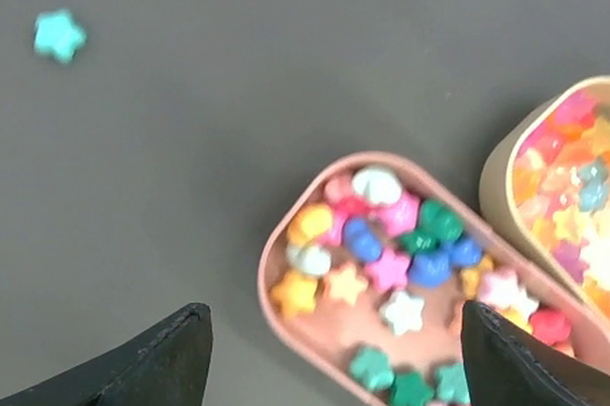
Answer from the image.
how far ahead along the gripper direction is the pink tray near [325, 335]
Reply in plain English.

The gripper's remaining advance to be level with the pink tray near [325, 335] is 0.067 m.

